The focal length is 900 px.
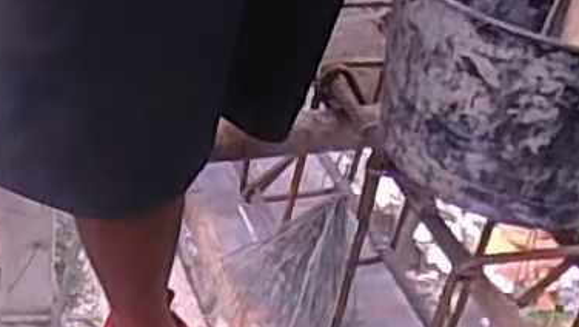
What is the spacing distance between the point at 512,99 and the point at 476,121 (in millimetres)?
31

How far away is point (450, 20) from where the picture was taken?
0.642 metres

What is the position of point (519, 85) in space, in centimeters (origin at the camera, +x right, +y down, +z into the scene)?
(15.4, -5.3, 64.3)

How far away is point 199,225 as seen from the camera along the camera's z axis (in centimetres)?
122.8

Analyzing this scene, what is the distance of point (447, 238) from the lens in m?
0.817

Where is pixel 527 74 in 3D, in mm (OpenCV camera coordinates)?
(157, -59, 636)

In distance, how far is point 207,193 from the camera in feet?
4.145

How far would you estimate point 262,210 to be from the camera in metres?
1.186

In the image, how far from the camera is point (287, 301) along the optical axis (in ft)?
3.485

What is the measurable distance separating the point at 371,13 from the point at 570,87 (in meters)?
0.449

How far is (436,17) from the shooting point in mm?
651

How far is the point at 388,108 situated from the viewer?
2.433 ft

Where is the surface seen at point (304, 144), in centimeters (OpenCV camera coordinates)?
(1.3, -2.0, 93.4)

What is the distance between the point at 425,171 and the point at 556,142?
0.332ft

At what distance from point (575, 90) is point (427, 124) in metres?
0.110

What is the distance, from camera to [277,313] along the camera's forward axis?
1.096 metres
